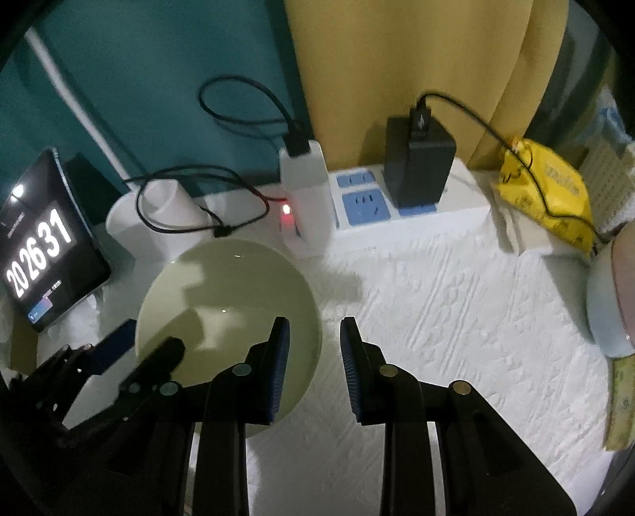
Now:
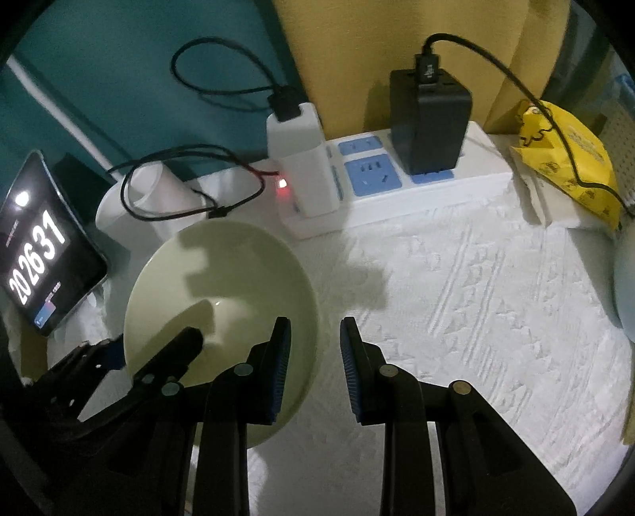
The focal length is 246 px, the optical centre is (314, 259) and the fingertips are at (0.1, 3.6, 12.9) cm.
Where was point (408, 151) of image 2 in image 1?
[398, 188]
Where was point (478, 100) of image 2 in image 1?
[463, 143]
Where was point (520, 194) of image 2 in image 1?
[497, 225]
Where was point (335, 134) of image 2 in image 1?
[334, 166]
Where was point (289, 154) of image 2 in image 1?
[299, 188]
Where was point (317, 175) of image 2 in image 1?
[320, 206]
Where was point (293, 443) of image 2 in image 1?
[289, 443]
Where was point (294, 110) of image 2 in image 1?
[304, 147]
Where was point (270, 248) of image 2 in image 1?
[278, 266]
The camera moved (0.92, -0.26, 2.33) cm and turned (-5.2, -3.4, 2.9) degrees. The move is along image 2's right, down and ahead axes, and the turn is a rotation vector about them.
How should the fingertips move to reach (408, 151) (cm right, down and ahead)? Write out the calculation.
In image 1: (398, 188)
Lens distortion: too large to triangulate
Depth by eye: about 13.6 cm
Right of the camera: about 6.0 cm
Down from the camera: about -6.8 cm
Offset = (right, down, depth) - fingertips = (6.0, -6.8, 13.6) - (0.1, 3.6, 12.9) = (5.9, -10.4, 0.7) cm
Would the fingertips close on that exact spot? no
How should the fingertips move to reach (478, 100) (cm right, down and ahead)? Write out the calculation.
In image 1: (463, 143)
Lens distortion: too large to triangulate
Depth by eye: about 14.1 cm
Right of the camera: about 14.0 cm
Down from the camera: about -13.6 cm
Offset = (right, down, depth) - fingertips = (14.0, -13.6, 14.1) - (0.1, 3.6, 12.9) = (13.9, -17.2, 1.2) cm
Would the fingertips close on that exact spot? no
